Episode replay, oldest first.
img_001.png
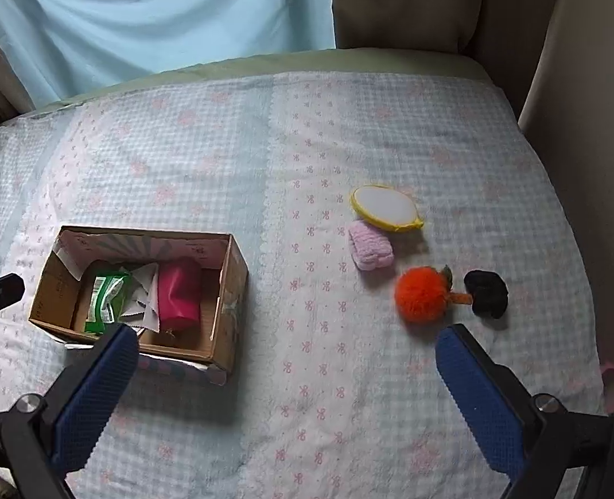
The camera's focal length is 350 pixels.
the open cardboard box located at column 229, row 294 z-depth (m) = 0.439
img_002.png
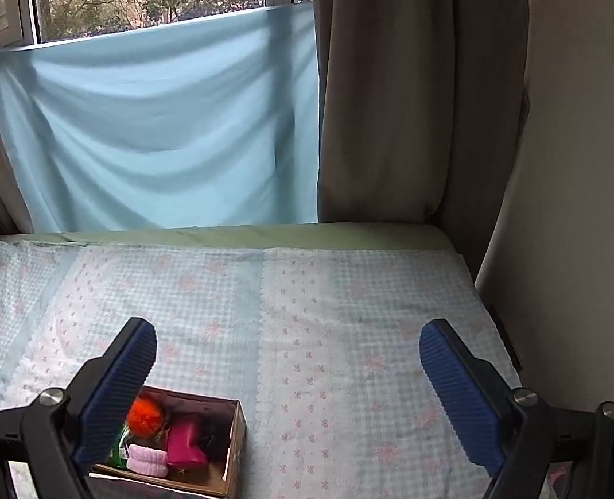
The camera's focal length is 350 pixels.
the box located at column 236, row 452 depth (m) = 0.477
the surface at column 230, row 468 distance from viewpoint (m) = 0.446
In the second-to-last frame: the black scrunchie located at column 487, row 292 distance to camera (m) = 0.441
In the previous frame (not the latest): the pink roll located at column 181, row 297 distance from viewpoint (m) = 0.475
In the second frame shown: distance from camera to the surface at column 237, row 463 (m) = 0.492
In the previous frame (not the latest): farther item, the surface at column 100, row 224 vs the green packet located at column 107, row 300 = surface at column 100, row 224
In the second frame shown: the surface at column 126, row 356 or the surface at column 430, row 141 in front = surface at column 126, row 356
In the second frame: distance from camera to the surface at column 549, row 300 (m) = 0.728
